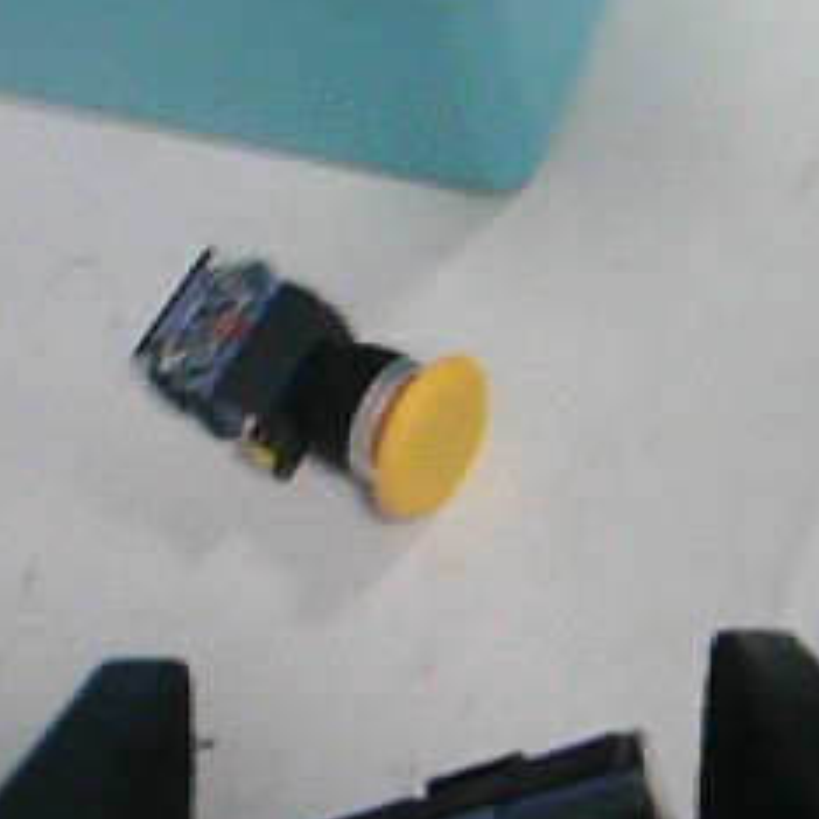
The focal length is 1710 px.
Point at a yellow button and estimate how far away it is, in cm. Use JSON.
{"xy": [435, 421], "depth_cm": 35.9}
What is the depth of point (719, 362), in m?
0.389
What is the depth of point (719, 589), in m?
0.364
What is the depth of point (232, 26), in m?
0.380
